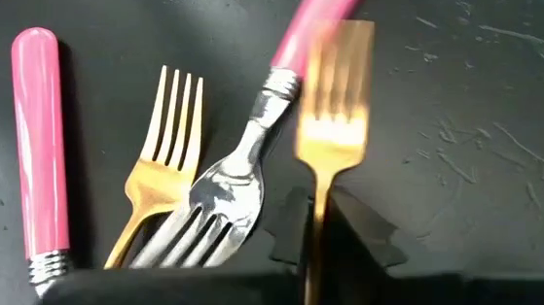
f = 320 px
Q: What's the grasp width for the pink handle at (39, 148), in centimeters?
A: 1.7 centimeters
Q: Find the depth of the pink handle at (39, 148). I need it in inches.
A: 4.5 inches
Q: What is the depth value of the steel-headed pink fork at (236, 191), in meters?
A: 0.106 meters
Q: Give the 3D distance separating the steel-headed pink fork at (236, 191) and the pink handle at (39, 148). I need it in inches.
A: 3.0 inches
